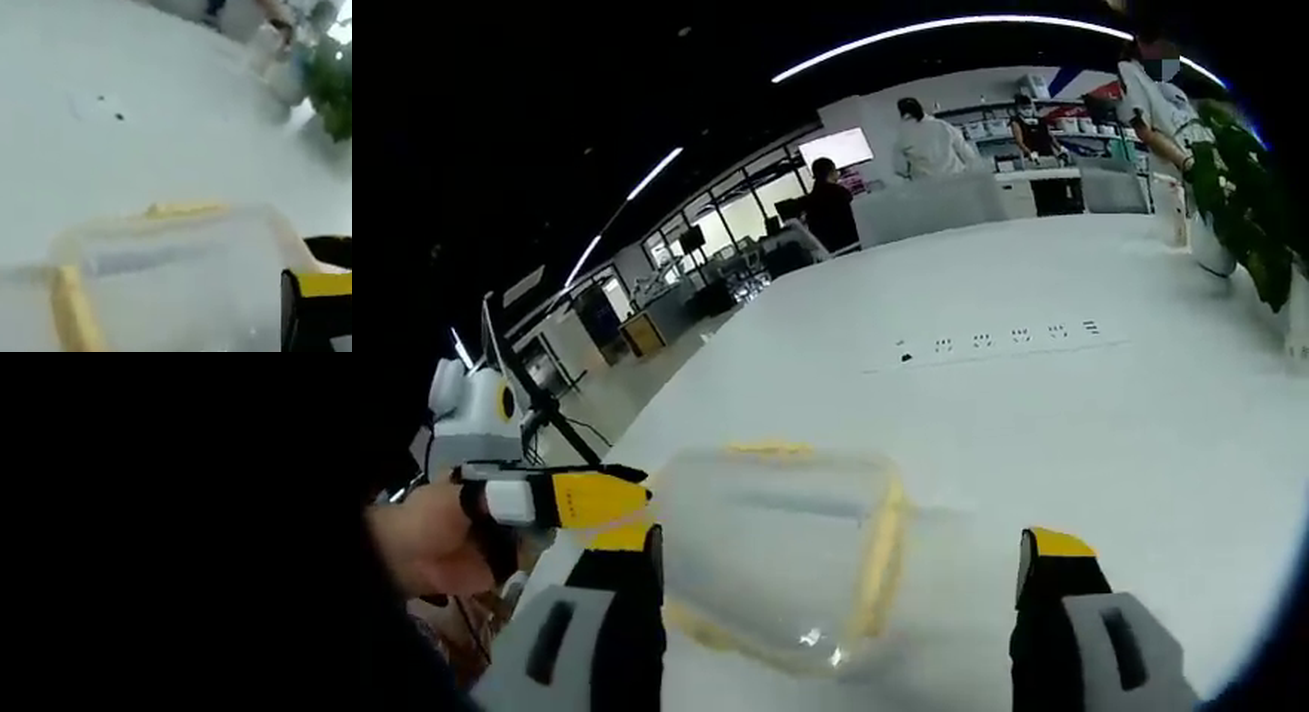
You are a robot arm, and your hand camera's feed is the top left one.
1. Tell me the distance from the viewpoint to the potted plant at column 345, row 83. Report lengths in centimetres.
It's 60.5 centimetres away.
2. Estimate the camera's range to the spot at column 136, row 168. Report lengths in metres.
About 0.307 metres.
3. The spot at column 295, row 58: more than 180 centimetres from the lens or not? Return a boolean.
false
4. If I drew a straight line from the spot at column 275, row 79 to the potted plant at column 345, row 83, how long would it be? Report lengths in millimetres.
Estimated: 239 millimetres.
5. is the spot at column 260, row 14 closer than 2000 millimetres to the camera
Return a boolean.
true
